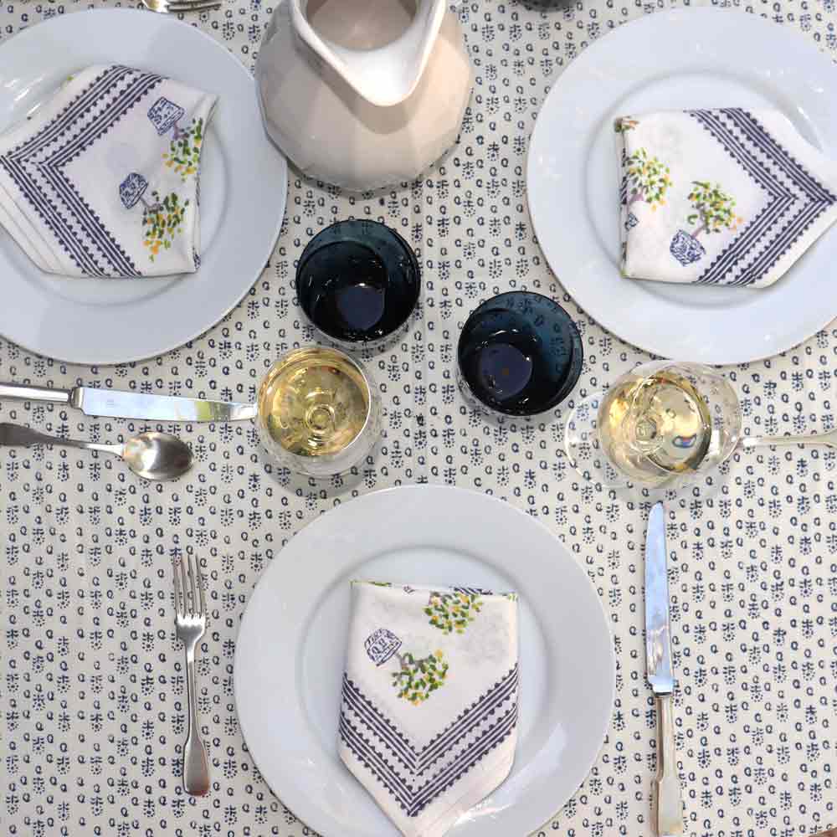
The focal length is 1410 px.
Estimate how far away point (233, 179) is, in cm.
101.2
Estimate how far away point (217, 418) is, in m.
1.018
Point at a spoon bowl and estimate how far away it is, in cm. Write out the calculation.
Position in the image: (157, 455)
Edges: (122, 450), (193, 461)
Size in the image = sqrt((193 - 122)**2 + (461 - 450)**2) = 72 px
Physical size ~ 5.2 cm
Depth = focal length * physical size / size in the image = 1410 * 5.2 / 72 = 101.8 cm
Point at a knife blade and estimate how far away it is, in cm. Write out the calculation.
Position in the image: (657, 607)
Edges: (655, 505), (660, 694)
Size in the image = sqrt((660 - 655)**2 + (694 - 505)**2) = 189 px
Physical size ~ 13.6 cm
Depth = focal length * physical size / size in the image = 1410 * 13.6 / 189 = 101.5 cm
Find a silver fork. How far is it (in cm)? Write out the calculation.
Position in the image: (191, 639)
Edges: (187, 553), (196, 794)
Size in the image = sqrt((196 - 187)**2 + (794 - 553)**2) = 241 px
Physical size ~ 17.4 cm
Depth = focal length * physical size / size in the image = 1410 * 17.4 / 241 = 101.8 cm
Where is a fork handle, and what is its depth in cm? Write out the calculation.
Position in the image: (195, 742)
Edges: (187, 650), (197, 794)
Size in the image = sqrt((197 - 187)**2 + (794 - 650)**2) = 144 px
Physical size ~ 10.4 cm
Depth = focal length * physical size / size in the image = 1410 * 10.4 / 144 = 101.8 cm
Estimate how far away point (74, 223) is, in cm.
100.3
